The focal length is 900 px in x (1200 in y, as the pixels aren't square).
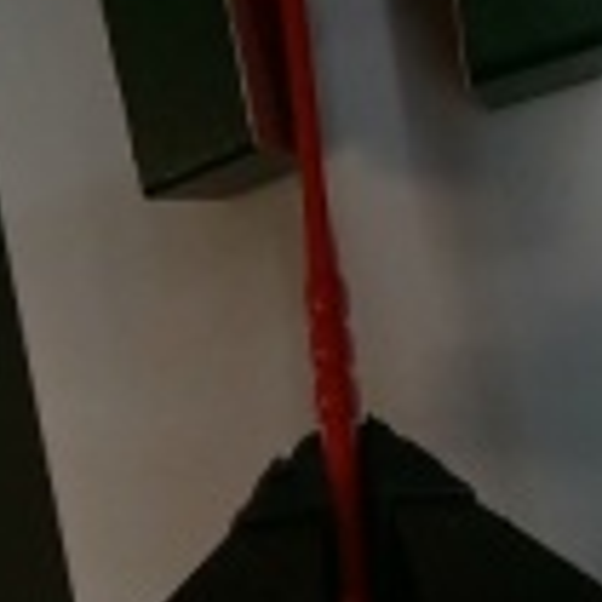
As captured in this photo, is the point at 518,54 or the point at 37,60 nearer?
the point at 518,54

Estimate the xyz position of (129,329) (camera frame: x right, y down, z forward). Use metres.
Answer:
(-0.036, 0.005, 0.192)

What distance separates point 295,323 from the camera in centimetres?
18.1

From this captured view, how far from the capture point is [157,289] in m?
0.189

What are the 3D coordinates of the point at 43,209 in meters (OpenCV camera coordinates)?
(-0.056, -0.015, 0.196)

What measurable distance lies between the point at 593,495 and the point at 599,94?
0.055 meters

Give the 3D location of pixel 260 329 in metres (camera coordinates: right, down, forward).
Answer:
(-0.008, 0.005, 0.183)

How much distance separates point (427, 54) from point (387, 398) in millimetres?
50

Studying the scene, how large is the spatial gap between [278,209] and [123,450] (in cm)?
5.2

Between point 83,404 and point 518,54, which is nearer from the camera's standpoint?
point 518,54

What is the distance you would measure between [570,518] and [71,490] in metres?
0.107

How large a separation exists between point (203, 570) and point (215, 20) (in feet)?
0.230

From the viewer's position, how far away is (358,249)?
0.176 metres

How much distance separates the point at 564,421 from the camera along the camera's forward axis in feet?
0.546

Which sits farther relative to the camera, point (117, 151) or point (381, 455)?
point (117, 151)

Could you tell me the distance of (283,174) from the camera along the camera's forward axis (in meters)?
0.178

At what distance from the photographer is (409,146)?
17.2 cm

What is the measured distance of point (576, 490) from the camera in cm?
16.6

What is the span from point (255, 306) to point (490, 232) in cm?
4.8

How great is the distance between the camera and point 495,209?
6.61 inches

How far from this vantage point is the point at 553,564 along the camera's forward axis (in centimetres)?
9.4
